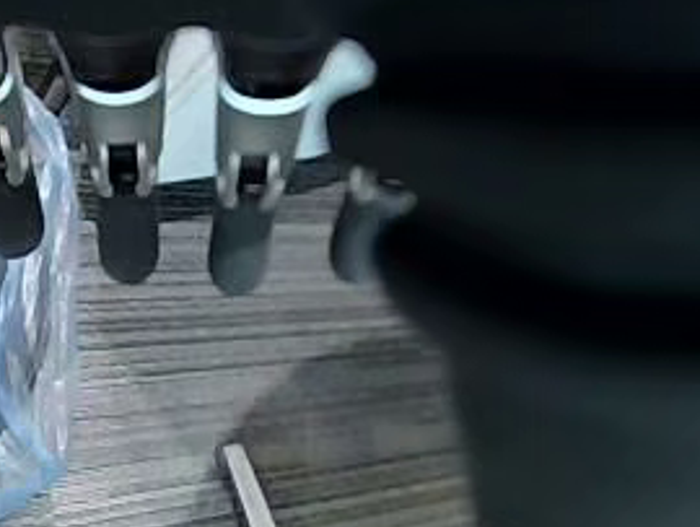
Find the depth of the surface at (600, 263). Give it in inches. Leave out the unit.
2.6
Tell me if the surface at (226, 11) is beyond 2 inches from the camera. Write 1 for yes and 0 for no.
1
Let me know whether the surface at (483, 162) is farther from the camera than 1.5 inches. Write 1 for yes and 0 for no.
1
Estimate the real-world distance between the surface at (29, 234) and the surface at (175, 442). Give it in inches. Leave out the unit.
20.6
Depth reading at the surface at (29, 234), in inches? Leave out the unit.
6.9
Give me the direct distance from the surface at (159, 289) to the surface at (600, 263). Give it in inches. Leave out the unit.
25.8
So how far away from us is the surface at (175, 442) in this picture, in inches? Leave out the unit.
26.3
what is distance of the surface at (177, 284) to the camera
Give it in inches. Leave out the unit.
27.8
